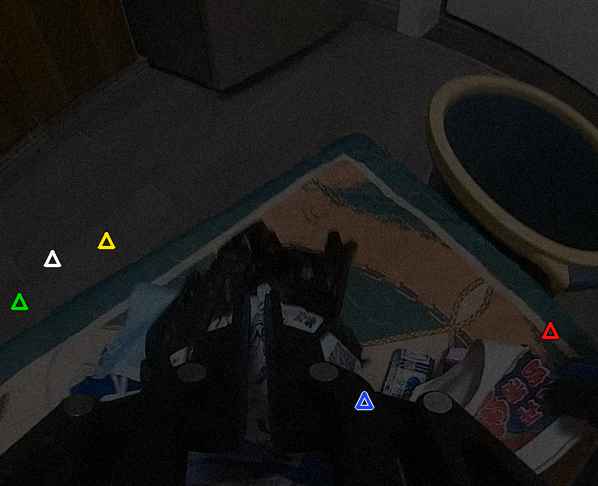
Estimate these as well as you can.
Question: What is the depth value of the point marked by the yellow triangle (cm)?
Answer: 55.3 cm

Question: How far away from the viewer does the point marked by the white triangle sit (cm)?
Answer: 52.8 cm

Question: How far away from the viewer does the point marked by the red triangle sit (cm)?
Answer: 22.1 cm

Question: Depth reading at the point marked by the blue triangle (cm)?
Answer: 7.1 cm

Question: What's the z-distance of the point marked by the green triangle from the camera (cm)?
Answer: 48.0 cm

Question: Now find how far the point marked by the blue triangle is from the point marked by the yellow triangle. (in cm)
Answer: 59.1 cm

